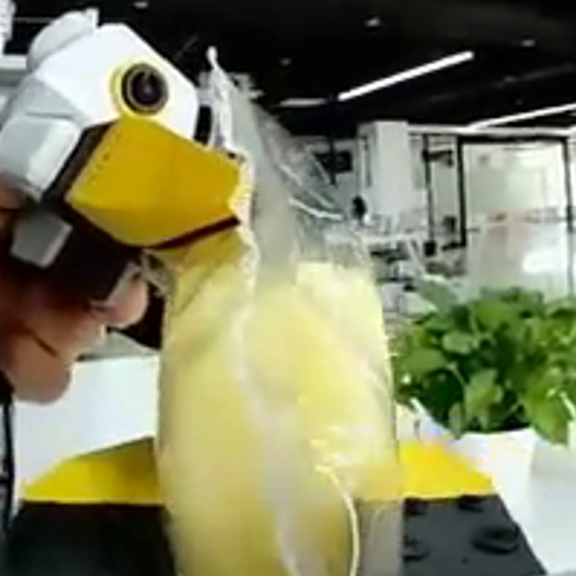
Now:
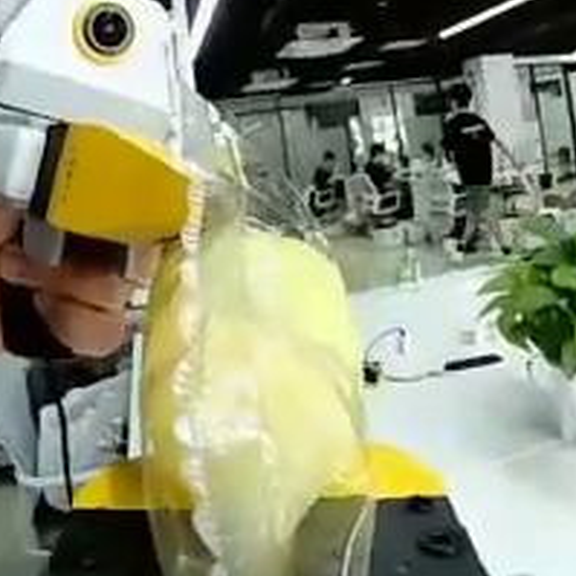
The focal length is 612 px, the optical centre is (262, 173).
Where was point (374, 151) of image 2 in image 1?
hidden
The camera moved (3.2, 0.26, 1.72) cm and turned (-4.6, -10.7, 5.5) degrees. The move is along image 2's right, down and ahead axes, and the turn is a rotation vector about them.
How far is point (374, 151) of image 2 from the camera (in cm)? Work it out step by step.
Match in image 1: hidden, so can't triangulate
Depth ≈ 579.6 cm
